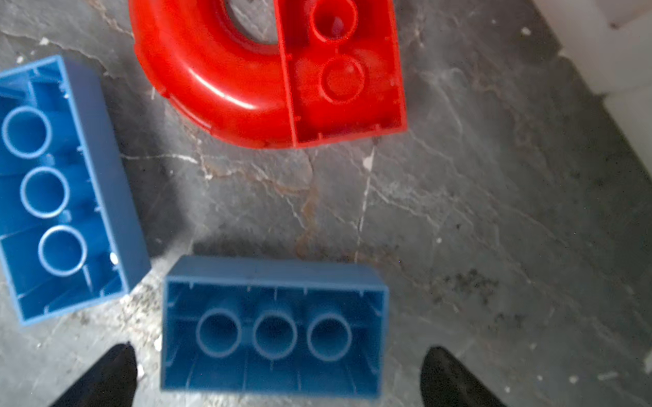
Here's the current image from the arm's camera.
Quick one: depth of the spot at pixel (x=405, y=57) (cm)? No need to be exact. Depth: 12 centimeters.
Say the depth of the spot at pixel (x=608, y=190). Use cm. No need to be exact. Close to 14 centimeters.
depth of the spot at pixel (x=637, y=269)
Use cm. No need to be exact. It's roughly 14 centimeters from the lens.
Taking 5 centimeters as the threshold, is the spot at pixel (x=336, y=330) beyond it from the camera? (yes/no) yes
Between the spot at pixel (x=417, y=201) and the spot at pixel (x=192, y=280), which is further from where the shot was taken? The spot at pixel (x=417, y=201) is the farther one.
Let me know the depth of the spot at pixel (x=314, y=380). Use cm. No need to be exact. The depth is 11 centimeters.
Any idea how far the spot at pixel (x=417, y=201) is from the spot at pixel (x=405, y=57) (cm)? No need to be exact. They're about 5 centimeters apart.
